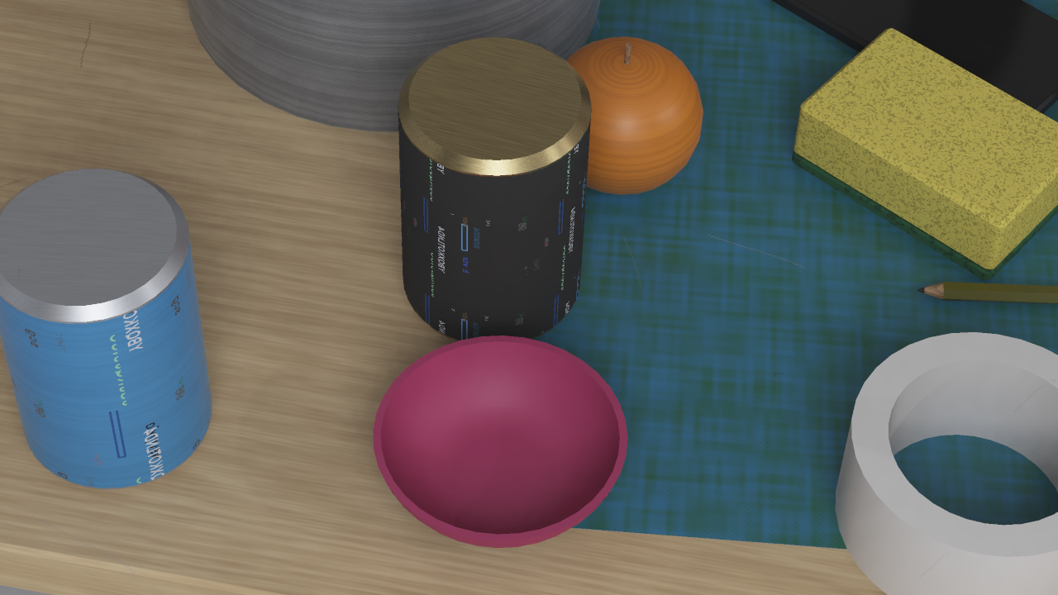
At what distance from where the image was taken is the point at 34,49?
3.417 ft

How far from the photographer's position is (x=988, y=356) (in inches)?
34.55

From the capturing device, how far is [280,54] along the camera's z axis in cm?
99.0

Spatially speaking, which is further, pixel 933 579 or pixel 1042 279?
pixel 1042 279

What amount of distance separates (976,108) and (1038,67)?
0.241 feet

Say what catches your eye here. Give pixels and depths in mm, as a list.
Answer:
- can [102,327]: 808 mm

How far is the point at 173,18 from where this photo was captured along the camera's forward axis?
1.056 meters

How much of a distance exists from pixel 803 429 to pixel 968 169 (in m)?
0.136

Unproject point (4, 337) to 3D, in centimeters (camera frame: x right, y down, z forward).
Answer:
(-19.2, 1.5, 83.7)

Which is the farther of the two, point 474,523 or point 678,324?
point 678,324

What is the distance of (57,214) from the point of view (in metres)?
0.830

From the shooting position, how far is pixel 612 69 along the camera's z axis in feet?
3.125

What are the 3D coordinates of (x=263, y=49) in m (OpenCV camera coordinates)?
(-0.115, -0.108, 0.994)

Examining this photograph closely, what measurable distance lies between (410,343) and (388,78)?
124mm

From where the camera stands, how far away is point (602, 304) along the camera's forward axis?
3.124 ft

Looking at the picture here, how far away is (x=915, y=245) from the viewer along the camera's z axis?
977 mm

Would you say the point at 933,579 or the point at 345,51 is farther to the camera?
the point at 345,51

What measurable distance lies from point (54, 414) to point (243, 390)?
93 mm
